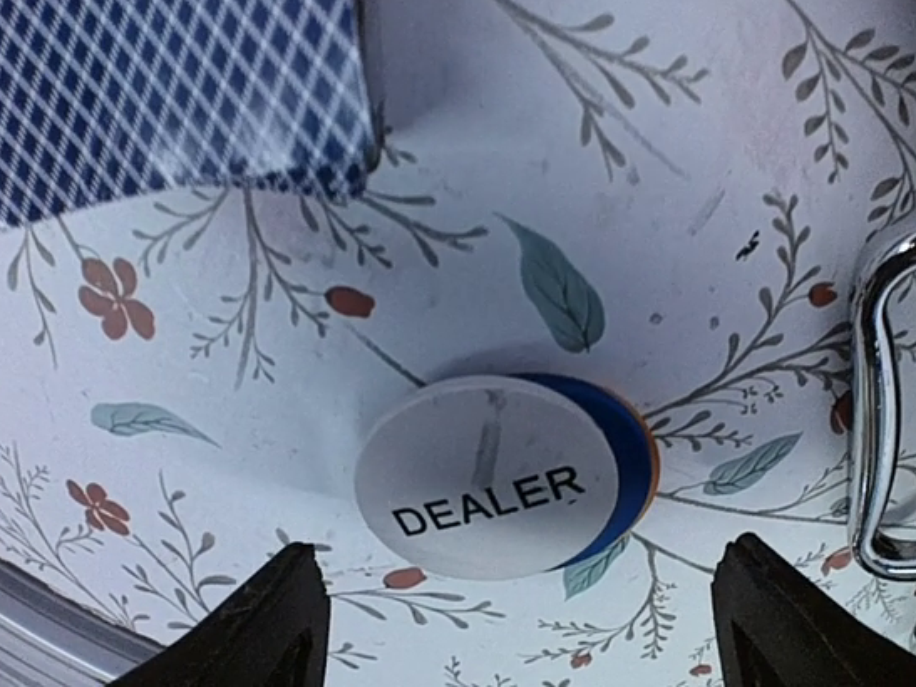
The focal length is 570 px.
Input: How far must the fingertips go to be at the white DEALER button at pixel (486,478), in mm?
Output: 19mm.
